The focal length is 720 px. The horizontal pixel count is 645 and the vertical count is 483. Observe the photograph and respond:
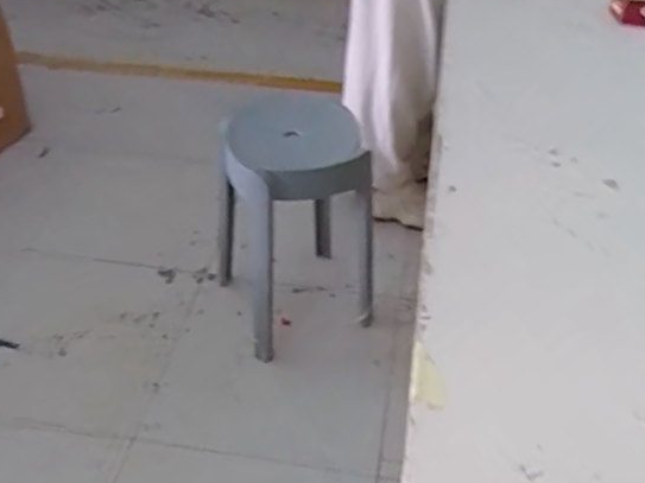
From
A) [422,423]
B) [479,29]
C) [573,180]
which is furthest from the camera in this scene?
[479,29]

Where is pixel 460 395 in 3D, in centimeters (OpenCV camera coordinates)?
(10.0, 11.2, 52.9)

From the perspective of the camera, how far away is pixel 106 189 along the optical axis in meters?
1.991

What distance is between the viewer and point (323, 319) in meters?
1.551

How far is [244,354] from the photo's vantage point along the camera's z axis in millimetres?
1468

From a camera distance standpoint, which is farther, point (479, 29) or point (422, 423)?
point (479, 29)

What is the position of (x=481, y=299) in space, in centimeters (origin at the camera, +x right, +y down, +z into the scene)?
(13.3, 4.9, 60.7)

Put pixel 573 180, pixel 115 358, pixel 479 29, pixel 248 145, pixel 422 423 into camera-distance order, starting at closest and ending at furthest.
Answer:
1. pixel 422 423
2. pixel 573 180
3. pixel 479 29
4. pixel 248 145
5. pixel 115 358

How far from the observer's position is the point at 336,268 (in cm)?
161.9

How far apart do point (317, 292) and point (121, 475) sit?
56.8cm

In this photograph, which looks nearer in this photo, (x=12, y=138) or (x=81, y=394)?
(x=81, y=394)

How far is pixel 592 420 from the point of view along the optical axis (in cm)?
51.5

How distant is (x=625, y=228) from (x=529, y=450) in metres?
0.278

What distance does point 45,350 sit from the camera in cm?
148.9

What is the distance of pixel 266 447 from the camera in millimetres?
1294

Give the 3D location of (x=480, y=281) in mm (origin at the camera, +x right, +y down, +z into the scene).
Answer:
(135, 34, 621)

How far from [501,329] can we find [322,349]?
2.994ft

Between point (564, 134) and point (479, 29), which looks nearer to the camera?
point (564, 134)

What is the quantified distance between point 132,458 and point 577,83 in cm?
97.9

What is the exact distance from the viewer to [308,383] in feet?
4.597

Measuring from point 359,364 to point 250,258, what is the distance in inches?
13.72

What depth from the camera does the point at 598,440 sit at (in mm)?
501

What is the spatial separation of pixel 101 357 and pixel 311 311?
44.9cm
